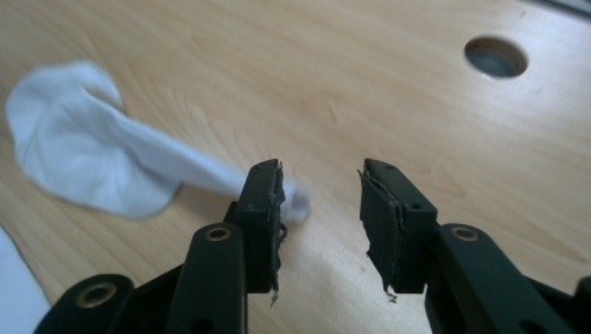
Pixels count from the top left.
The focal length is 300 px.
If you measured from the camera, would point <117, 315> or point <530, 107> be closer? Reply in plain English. Point <117, 315> and point <530, 107> differ in depth, and the closer of them is point <117, 315>.
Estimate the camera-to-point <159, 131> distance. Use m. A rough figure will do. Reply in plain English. From the lens, point <159, 131> is about 0.23 m away.
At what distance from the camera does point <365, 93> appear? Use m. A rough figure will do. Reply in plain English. The camera sees point <365, 93> at a depth of 0.24 m.
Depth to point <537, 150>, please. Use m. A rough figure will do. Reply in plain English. Point <537, 150> sits 0.21 m from the camera.
